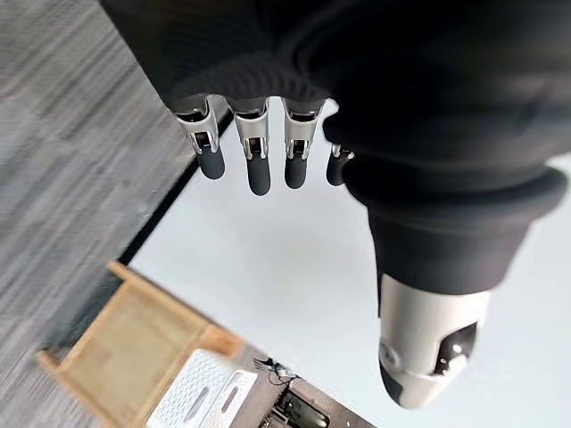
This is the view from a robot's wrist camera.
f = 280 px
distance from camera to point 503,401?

52.6 cm

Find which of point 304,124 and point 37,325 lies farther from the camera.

point 37,325

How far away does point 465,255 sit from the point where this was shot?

6.4 cm

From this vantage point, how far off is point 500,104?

4.8 cm

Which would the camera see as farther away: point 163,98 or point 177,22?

point 163,98

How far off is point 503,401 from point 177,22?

73.0 cm

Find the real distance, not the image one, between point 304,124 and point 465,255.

10.9 cm

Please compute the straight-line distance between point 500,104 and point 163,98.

10.0 cm

